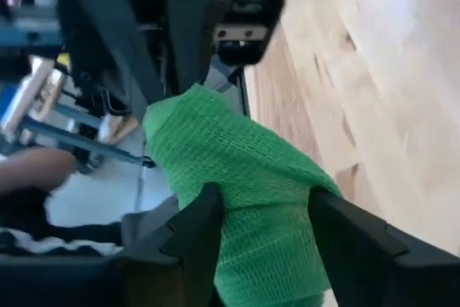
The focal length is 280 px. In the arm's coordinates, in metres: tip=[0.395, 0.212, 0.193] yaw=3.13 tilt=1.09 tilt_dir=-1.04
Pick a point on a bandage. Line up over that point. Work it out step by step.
Bandage: at (241, 184)
Going straight down, the gripper lands at: (271, 198)
Gap right in the picture ~ -0.002 m
Gap up in the picture ~ 0.003 m
Picture right, in the arm's axes = (cos(yaw), sin(yaw)) = (cos(3.13), sin(3.13)) = (-1.000, 0.012)
Picture up, in the arm's axes = (-sin(yaw), cos(yaw)) = (-0.012, -1.000)
Move = gap right * picture right + gap up * picture up = -0.002 * (-1.000, 0.012) + 0.003 * (-0.012, -1.000) = (0.002, -0.003) m
New position = tip + move = (0.395, 0.212) + (0.002, -0.003) = (0.397, 0.209) m
Distance to move = sqrt(0.002**2 + (-0.003)**2) = 0.004 m
Lined up to begin with (within 0.02 m)? 0.004 < 0.02, so yes
